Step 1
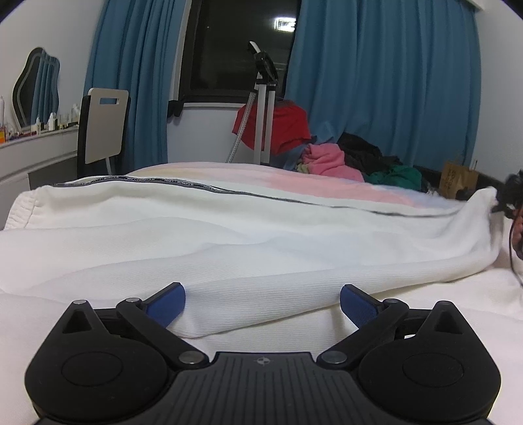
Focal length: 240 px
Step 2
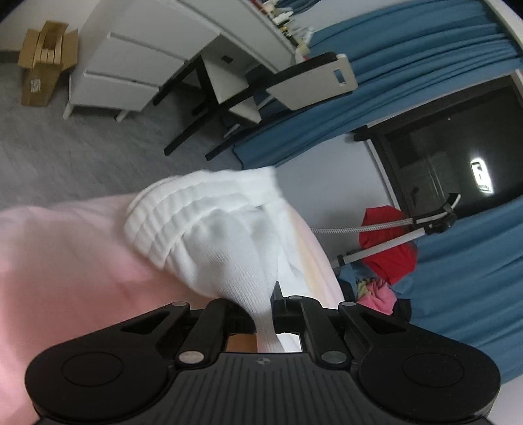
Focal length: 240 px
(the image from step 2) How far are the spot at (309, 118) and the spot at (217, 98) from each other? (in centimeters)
77 cm
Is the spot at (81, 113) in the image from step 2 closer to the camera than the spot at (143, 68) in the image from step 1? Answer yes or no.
Yes
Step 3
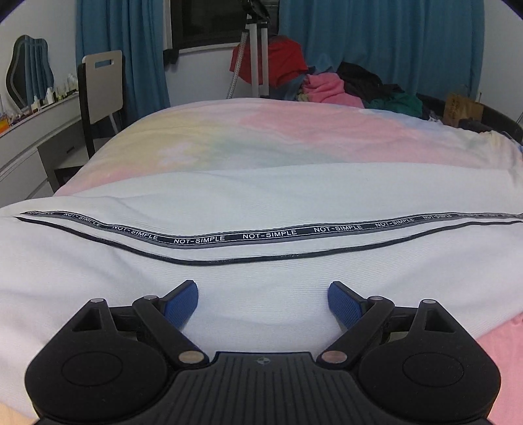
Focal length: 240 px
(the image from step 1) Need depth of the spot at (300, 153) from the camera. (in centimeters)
146 cm
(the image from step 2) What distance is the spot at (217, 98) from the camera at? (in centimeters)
100 cm
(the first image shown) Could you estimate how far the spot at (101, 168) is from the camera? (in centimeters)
152 cm
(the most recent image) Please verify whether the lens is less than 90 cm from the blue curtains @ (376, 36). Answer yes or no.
No
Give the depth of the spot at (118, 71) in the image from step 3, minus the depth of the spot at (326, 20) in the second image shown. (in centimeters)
-19 cm
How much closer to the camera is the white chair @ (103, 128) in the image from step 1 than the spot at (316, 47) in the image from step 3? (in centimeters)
31 cm
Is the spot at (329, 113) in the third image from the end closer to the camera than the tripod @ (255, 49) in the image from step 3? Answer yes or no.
No
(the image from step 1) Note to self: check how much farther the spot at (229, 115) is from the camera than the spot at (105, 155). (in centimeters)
53 cm
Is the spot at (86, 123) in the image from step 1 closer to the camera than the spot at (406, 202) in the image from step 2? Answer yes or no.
Yes
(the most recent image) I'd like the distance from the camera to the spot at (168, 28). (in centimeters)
127 cm
